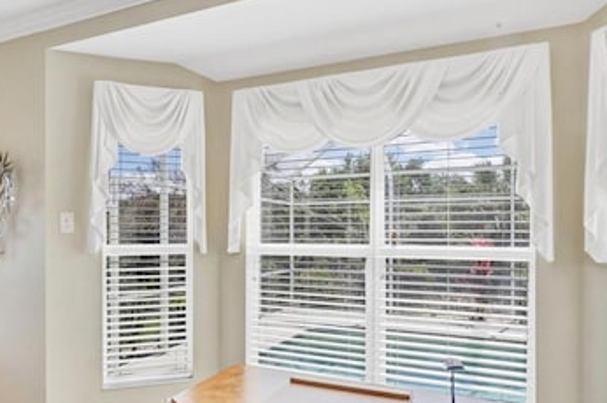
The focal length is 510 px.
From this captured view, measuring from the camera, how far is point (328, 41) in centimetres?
284

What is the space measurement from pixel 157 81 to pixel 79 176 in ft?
2.52

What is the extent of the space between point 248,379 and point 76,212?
1.48 metres

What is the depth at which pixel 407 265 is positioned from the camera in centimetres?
296

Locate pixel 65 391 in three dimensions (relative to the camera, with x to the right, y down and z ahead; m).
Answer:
(-1.44, 1.15, 2.93)

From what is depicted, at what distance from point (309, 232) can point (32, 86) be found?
1.89 m

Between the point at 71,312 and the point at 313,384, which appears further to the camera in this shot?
the point at 71,312

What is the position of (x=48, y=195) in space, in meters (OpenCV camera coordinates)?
(-1.52, -0.03, 2.93)

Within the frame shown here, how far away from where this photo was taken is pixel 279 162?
10.8 ft

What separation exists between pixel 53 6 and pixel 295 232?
6.28 ft

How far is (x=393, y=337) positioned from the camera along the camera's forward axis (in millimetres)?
2953

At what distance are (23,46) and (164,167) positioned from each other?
1.09m

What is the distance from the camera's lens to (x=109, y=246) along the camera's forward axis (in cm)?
309

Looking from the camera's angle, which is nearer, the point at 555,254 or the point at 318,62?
the point at 555,254

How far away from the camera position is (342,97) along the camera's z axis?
117 inches

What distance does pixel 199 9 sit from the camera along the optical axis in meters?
2.50

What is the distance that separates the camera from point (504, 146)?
2.63 meters

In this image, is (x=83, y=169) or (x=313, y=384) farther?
(x=83, y=169)

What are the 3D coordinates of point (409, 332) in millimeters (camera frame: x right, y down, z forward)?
(595, 751, 2913)

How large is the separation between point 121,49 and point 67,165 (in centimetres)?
76

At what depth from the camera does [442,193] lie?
9.50 ft
